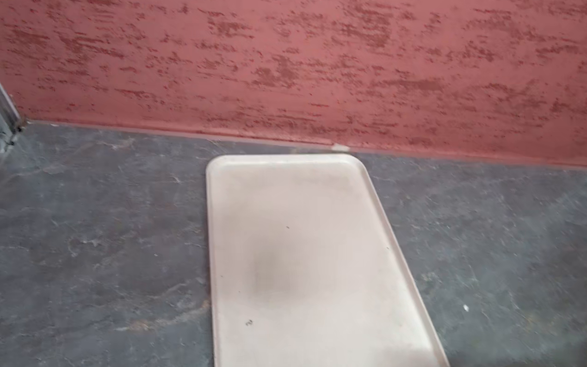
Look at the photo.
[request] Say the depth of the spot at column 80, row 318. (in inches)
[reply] 13.1 inches
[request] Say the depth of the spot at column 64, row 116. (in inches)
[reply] 20.8 inches
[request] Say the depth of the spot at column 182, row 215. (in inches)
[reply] 17.3 inches
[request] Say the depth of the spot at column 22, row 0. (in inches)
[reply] 16.1 inches
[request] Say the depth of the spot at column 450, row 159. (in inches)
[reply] 24.8 inches
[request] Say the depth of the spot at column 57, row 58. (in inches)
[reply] 18.2 inches
